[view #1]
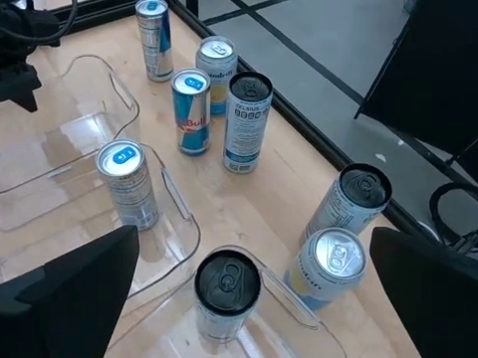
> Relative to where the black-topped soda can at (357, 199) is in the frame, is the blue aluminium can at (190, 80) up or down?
up
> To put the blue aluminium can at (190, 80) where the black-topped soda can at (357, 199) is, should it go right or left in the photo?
right
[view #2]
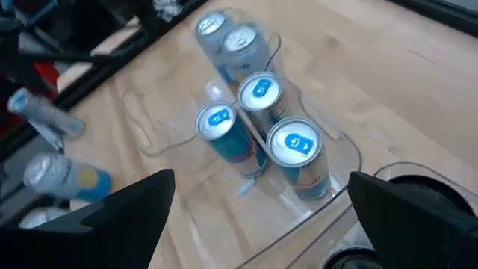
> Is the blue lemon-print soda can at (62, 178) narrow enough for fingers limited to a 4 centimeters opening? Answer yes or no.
no
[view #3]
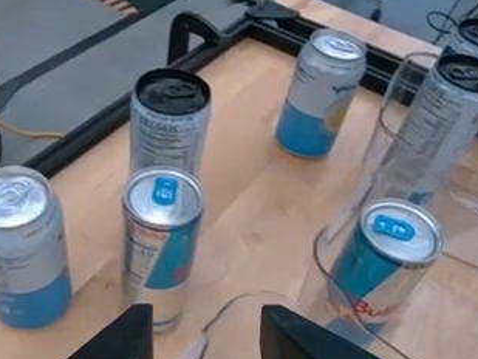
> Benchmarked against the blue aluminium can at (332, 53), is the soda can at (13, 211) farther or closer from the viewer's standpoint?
closer
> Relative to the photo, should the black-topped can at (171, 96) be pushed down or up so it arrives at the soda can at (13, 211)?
down
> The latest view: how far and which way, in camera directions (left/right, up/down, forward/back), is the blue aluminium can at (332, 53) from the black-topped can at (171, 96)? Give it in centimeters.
right by 15.2 centimeters, up by 7.6 centimeters, forward by 12.0 centimeters
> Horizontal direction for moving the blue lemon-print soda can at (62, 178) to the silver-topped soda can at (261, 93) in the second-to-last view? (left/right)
right
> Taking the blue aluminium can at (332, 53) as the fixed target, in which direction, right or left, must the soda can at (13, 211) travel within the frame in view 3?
right
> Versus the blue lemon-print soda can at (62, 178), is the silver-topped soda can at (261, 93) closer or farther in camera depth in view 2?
closer
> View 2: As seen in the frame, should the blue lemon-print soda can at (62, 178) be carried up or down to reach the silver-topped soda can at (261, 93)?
up
